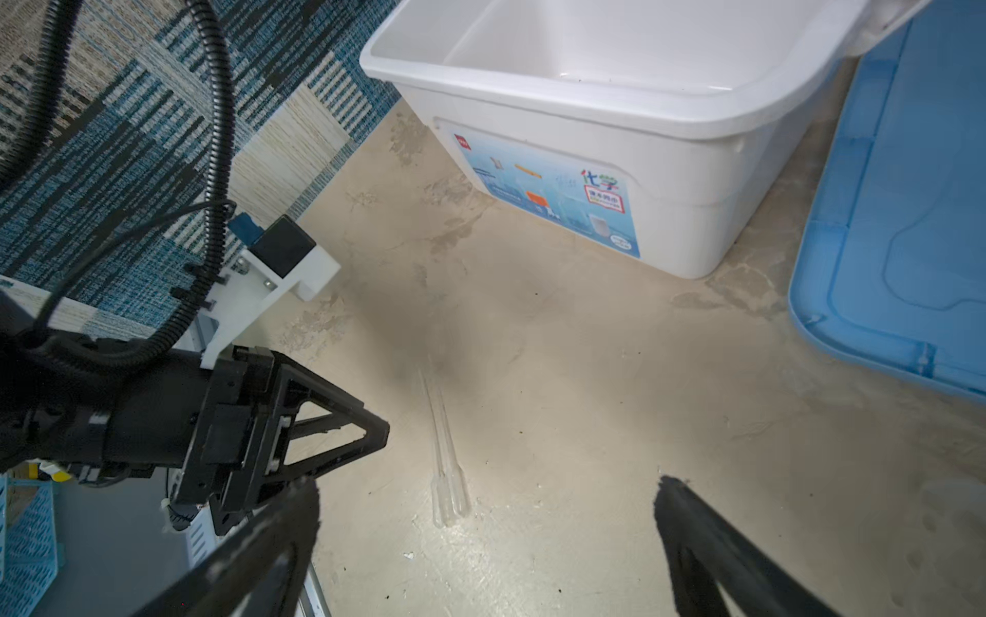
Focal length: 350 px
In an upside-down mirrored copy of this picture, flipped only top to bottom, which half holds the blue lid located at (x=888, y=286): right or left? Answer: right
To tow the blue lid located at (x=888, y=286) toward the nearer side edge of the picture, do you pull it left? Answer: no
